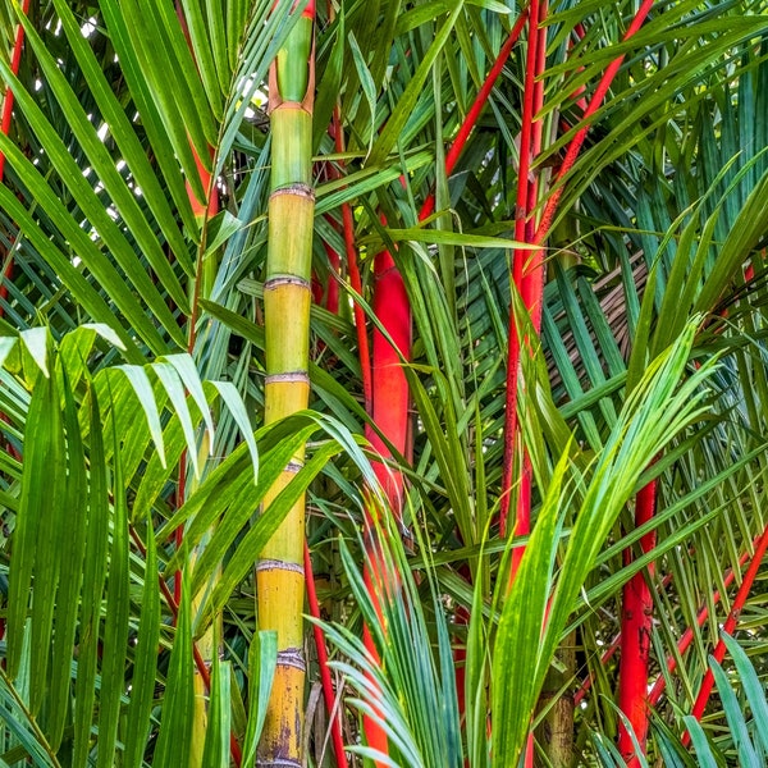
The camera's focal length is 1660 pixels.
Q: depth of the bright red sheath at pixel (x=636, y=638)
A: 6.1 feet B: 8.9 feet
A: B
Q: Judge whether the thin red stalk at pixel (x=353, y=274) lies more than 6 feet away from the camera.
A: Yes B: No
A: A
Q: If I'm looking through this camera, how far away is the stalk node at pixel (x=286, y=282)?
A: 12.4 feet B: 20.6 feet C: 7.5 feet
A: C
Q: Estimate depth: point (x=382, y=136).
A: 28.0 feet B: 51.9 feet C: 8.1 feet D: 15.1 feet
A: C
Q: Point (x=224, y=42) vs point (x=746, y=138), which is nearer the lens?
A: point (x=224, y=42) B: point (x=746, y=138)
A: A
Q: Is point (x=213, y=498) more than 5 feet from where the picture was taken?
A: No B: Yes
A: B
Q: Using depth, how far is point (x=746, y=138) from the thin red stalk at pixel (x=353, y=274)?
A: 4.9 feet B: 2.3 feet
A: B
